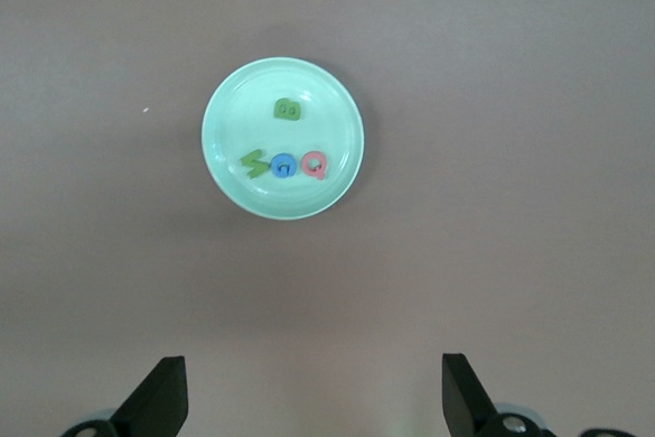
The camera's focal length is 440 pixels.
**Question:** Determine the axial distance between the fingertips and the green plate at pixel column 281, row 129. [metres] Roughly is fine. Answer in a sentence.
**Answer:** The axial distance from the jaws to the green plate is 0.40 m.

**Question:** which direction should the robot hand go, and how much, to face the green plate straight on
[metres] Roughly is fine. Answer in a sentence.
**Answer:** The planar move that aligns the end effector with the green plate is 0.06 m left and 0.11 m up.

